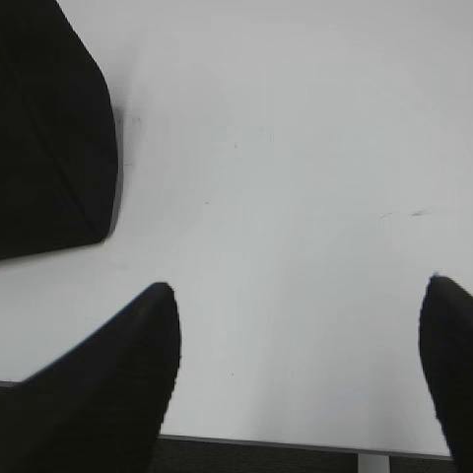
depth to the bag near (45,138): 28.6 cm
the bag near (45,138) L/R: left
